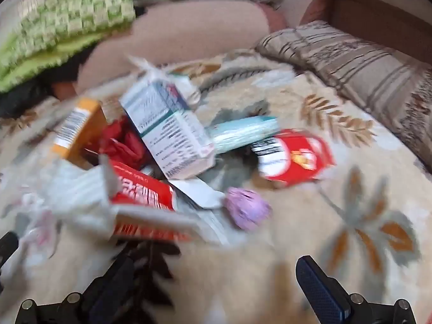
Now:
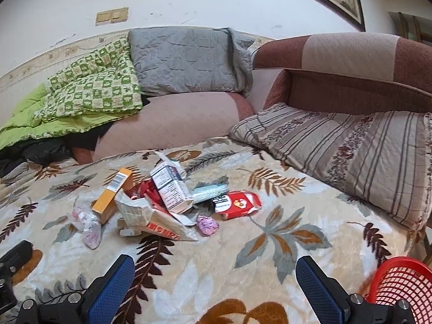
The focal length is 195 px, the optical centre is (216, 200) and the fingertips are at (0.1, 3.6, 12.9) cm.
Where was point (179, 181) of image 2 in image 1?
[186, 112]
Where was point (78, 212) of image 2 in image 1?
[21, 194]
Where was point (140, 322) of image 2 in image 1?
out of view
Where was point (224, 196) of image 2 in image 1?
[273, 141]
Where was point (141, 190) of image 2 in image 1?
[105, 140]
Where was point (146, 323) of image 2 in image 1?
out of view
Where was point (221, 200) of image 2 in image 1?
[269, 150]
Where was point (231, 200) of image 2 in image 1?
[286, 150]
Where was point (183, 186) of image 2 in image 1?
[194, 122]
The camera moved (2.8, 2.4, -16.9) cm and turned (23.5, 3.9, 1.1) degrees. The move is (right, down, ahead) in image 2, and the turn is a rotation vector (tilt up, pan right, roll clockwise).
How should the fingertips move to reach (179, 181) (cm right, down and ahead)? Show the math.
In image 1: (186, 112)
Lens distortion: too large to triangulate
Depth ≈ 31.4 cm
Right of the camera = (x − centre x) × depth / focal length = (179 − 216) × 31.4 / 195 = -6.0 cm
Down from the camera = (y − centre y) × depth / focal length = (181 − 200) × 31.4 / 195 = -3.1 cm
From the fingertips = (right, down, depth) − fingertips = (-6.0, -3.1, 31.4) − (0.1, 3.6, 12.9) = (-6.1, -6.7, 18.5) cm
Is that point where the fingertips would close? no
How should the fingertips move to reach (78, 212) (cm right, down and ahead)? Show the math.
In image 1: (21, 194)
Lens distortion: too large to triangulate
Depth ≈ 26.5 cm
Right of the camera ≈ -22.9 cm
Down from the camera ≈ 2.0 cm
From the fingertips = (right, down, depth) − fingertips = (-22.9, 2.0, 26.5) − (0.1, 3.6, 12.9) = (-23.0, -1.6, 13.6) cm
Is that point where the fingertips would close? no
